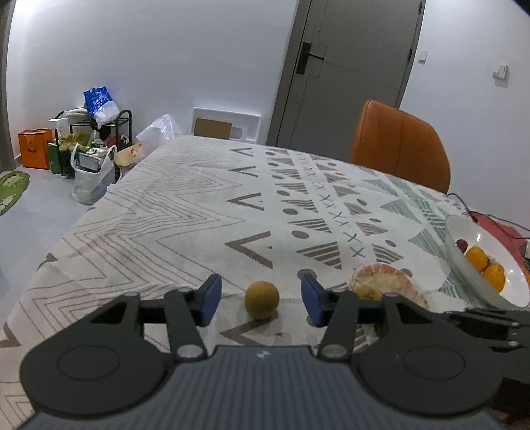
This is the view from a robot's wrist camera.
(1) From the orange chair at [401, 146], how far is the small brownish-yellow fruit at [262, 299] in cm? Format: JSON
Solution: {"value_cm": 82.3}
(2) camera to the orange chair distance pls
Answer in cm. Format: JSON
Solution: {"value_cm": 74.1}
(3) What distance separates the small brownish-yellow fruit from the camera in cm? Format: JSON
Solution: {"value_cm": 15.9}
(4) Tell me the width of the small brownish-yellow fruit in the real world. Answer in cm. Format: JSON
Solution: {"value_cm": 2.4}
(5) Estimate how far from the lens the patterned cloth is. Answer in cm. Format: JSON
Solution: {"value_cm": 25.0}
